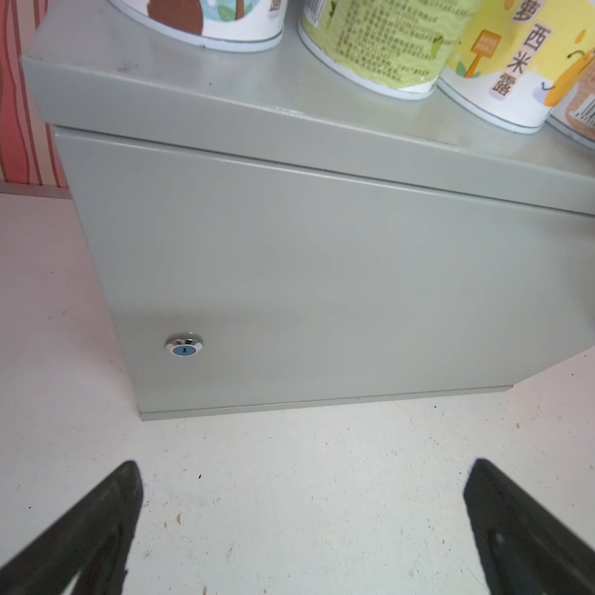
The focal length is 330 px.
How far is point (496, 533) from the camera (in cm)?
8.1
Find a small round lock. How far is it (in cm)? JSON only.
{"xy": [183, 345], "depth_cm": 23.9}
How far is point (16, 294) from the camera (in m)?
0.398
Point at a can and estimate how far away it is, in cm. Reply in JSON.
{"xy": [530, 44], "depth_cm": 15.0}
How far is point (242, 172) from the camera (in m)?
0.134
